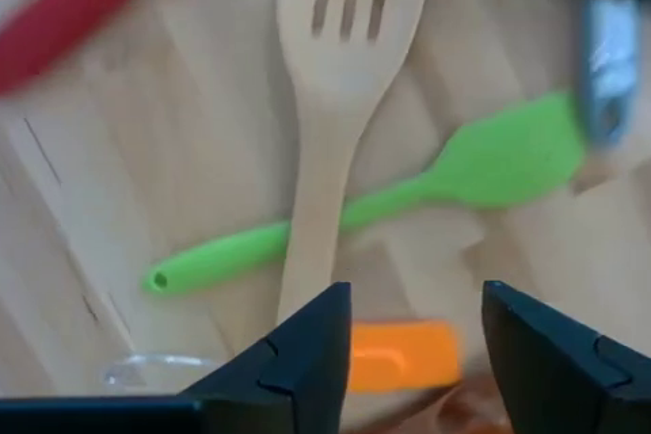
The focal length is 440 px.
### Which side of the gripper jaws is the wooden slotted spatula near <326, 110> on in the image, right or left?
Left

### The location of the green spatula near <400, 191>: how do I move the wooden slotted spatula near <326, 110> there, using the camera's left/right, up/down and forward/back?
3.2 cm right / 3.5 cm down / 0.0 cm forward

